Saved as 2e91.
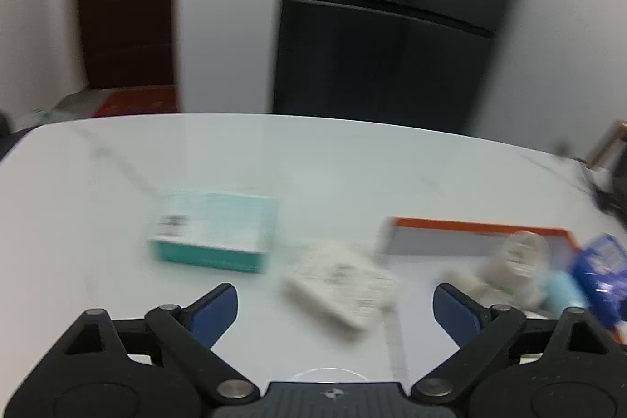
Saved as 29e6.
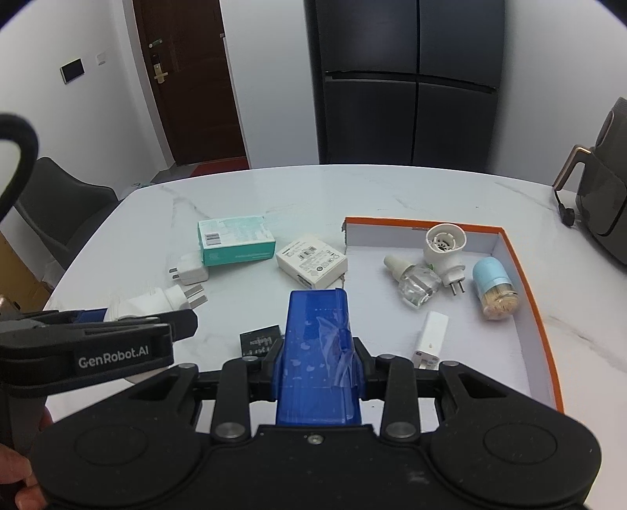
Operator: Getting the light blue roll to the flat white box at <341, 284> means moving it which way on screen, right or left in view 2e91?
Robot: Left
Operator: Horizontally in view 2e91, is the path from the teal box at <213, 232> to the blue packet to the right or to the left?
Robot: Right
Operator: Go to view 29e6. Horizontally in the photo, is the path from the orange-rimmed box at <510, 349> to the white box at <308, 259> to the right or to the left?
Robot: Left
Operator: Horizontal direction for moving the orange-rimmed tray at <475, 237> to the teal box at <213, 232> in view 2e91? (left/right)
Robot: Left
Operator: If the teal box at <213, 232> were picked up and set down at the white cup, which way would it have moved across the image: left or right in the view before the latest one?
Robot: Right
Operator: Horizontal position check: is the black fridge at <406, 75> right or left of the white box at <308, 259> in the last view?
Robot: Right
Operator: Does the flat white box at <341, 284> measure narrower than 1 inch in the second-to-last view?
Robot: No
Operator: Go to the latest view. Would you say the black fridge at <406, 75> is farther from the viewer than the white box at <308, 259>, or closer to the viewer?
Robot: Farther
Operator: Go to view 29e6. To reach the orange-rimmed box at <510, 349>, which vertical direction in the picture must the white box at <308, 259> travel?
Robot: Down
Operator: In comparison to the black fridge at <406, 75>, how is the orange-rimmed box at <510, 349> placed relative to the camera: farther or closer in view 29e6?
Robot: Closer
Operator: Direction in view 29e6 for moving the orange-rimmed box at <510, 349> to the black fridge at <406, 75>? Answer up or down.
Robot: Up
